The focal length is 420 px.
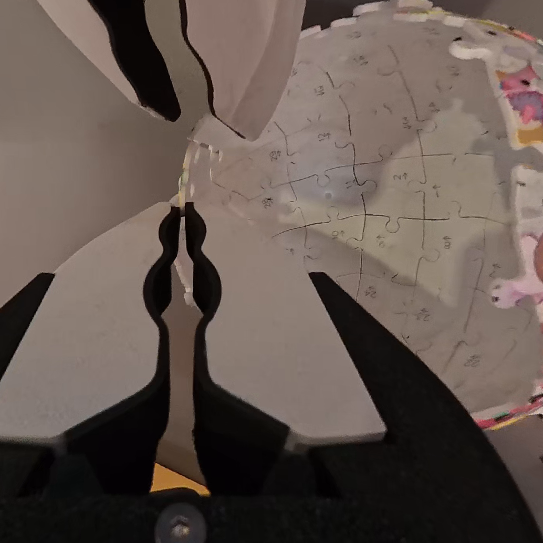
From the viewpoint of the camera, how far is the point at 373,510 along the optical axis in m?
0.061

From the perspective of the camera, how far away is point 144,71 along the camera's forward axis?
117 millimetres

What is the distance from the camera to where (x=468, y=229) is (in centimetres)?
9.5

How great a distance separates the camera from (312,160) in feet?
0.523

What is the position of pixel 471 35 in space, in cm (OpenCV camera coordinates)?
(4.0, -5.0, 9.5)

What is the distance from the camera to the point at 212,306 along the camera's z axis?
92 millimetres

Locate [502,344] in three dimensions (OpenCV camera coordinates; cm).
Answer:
(4.4, 1.4, 9.8)

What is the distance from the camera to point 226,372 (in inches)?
2.91

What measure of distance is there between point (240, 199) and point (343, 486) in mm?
113

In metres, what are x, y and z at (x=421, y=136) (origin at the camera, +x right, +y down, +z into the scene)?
(0.031, -0.030, 0.099)

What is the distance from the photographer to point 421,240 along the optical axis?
10.3cm

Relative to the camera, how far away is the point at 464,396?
108mm

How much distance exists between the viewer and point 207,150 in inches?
5.37
